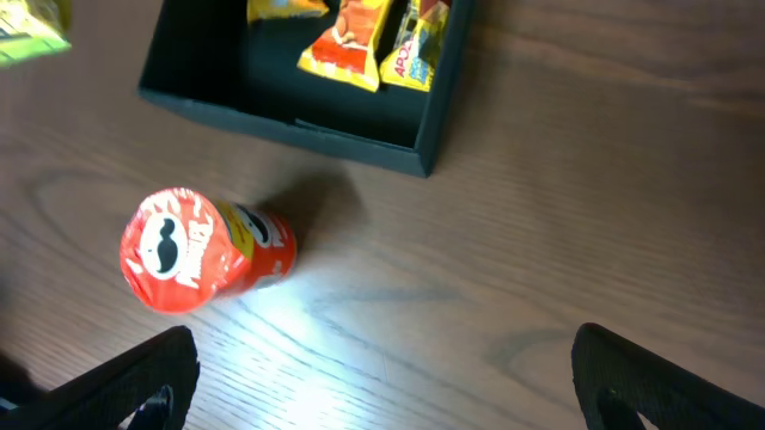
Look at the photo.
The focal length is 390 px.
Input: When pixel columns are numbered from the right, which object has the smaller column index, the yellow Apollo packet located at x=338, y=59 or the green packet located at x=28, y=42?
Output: The yellow Apollo packet
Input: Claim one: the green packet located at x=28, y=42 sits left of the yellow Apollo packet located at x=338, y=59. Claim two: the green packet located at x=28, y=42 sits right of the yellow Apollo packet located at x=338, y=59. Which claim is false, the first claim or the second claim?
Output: The second claim
